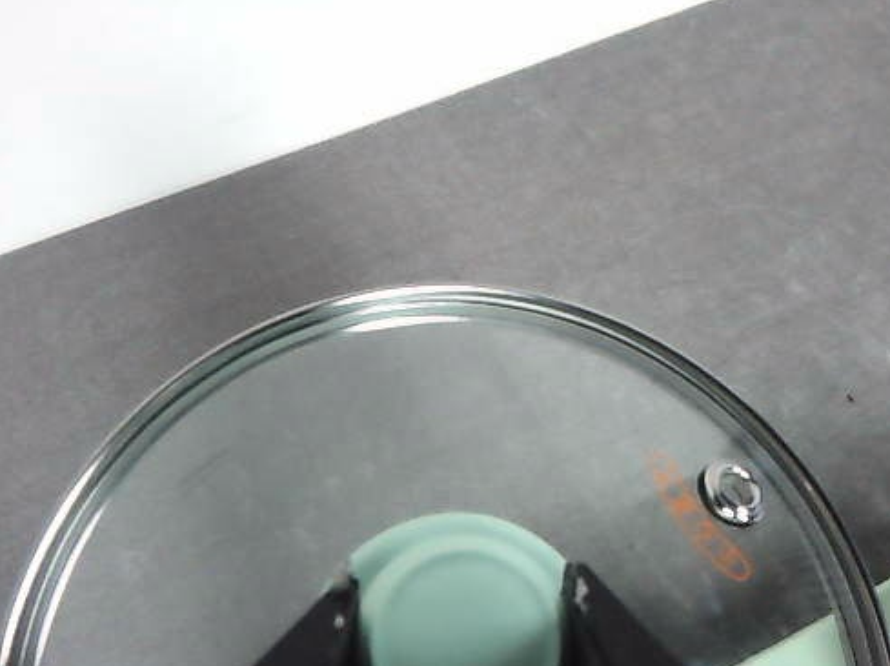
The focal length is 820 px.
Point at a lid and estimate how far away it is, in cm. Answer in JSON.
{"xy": [525, 417], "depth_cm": 41.5}
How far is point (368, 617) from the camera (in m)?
0.107
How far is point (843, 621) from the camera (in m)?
0.154
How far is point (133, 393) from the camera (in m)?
0.433
